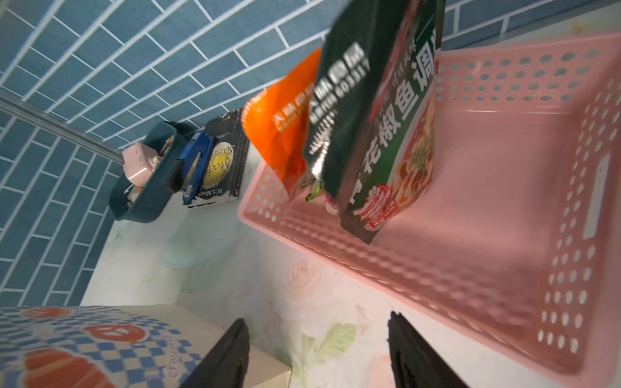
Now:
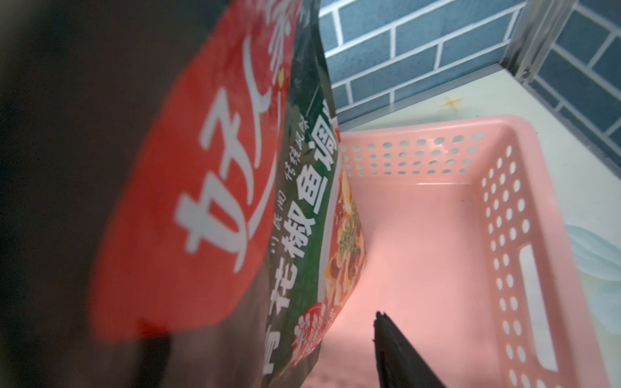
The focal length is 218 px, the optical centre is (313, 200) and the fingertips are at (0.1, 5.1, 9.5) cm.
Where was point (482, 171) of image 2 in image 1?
[589, 97]
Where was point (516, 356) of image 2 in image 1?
[563, 244]
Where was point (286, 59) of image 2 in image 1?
out of view
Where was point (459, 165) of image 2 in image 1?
[563, 90]
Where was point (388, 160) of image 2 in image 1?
[484, 83]
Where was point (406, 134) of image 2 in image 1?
[510, 52]
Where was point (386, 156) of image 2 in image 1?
[483, 78]
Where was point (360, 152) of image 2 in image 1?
[457, 72]
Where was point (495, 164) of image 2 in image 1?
[605, 85]
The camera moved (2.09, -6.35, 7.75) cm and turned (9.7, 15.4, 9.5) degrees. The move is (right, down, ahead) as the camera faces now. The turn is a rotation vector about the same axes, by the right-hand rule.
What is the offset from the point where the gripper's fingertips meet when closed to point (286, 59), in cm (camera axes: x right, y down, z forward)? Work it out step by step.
Match in image 1: out of view, so can't triangulate
Estimated depth: about 7.8 cm
Right of the camera: about -1.0 cm
Down from the camera: about -4.8 cm
From the fingertips = (right, down, depth) - fingertips = (-1.0, -4.8, 7.8) - (0.1, 5.1, 9.5) = (-1.1, -9.9, -1.7) cm
Would closing now pinch that exact spot? no
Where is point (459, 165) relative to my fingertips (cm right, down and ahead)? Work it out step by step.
Match in image 1: (563, 90)
Lens distortion: small, but non-square pixels can throw off triangulation
Estimated depth: about 21.8 cm
Right of the camera: about 14.6 cm
Down from the camera: about -3.3 cm
From the fingertips = (right, down, depth) - fingertips = (14.6, -3.3, 21.8) - (0.1, 5.1, 9.5) = (14.5, -8.4, 12.3) cm
Would closing now pinch that exact spot? no
